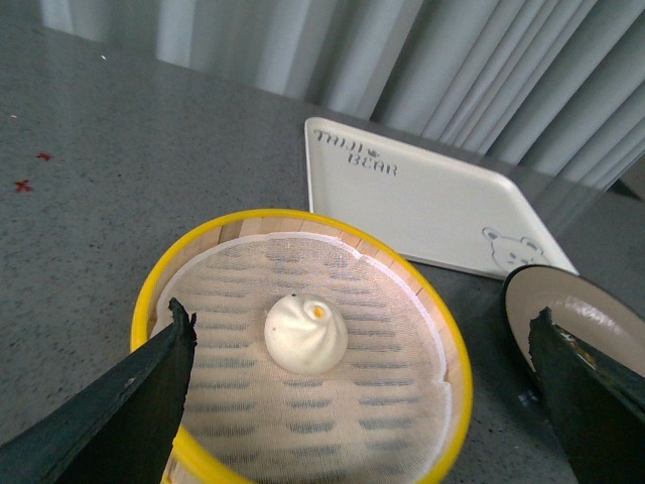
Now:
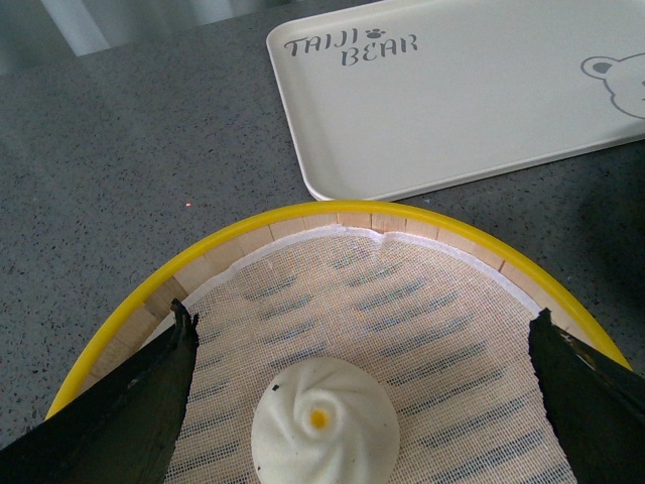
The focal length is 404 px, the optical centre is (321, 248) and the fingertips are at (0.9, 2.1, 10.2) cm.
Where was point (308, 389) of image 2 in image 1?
[313, 300]
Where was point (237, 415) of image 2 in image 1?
[250, 313]
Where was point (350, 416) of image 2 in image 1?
[332, 319]
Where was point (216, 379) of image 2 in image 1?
[240, 290]
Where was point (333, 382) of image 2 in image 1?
[327, 302]
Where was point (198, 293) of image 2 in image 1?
[244, 239]
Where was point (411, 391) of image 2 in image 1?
[352, 338]
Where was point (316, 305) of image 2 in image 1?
[309, 277]
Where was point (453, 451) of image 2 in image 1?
[367, 372]
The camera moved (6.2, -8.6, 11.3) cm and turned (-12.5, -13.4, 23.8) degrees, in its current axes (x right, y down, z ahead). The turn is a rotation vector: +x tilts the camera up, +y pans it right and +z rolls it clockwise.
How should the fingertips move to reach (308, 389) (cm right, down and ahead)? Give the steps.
In image 1: (313, 300)
Lens distortion: small
With the camera's turn undone = (313, 300) rotated by (12.5, 13.4, -23.8) degrees = (410, 193)
Parallax in y = 193 − 389 = -196 px
Pixels from centre = 193 − 248 = -55 px
Depth = (focal length × move down − pixels from centre × move ahead) / parallax = (404 × (-8.6) − (-55) × 11.3) / (-196) = (-3474.4 − (-621.5)) / (-196) = -2852.9 / (-196) = 14.6 cm
Right of the camera = (x − centre x) × depth / focal length = (308 − 321) × 14.6 / 404 = -0.5 cm
Down from the camera = (y − centre y) × depth / focal length = (389 − 248) × 14.6 / 404 = 5.1 cm
Offset = (right, down, depth) − fingertips = (-0.5, 5.1, 14.6) − (0.9, 2.1, 10.2) = (-1.4, 3.0, 4.4) cm
Between the fingers? no
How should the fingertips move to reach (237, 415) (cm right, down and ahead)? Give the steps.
In image 1: (250, 313)
Lens distortion: small
With the camera's turn undone = (250, 313) rotated by (12.5, 13.4, -23.8) degrees = (357, 229)
Parallax in y = 229 − 415 = -186 px
Pixels from centre = 229 − 248 = -19 px
Depth = (focal length × move down − pixels from centre × move ahead) / parallax = (404 × (-8.6) − (-19) × 11.3) / (-186) = (-3474.4 − (-214.7)) / (-186) = -3259.7 / (-186) = 17.5 cm
Right of the camera = (x − centre x) × depth / focal length = (237 − 321) × 17.5 / 404 = -3.6 cm
Down from the camera = (y − centre y) × depth / focal length = (415 − 248) × 17.5 / 404 = 7.2 cm
Offset = (right, down, depth) − fingertips = (-3.6, 7.2, 17.5) − (0.9, 2.1, 10.2) = (-4.5, 5.1, 7.3) cm
Between the fingers? no
